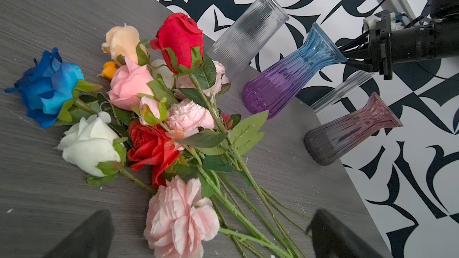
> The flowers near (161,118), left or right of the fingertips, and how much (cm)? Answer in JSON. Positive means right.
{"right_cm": -4.9}
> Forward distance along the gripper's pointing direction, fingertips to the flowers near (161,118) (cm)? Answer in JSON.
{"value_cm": 13.4}
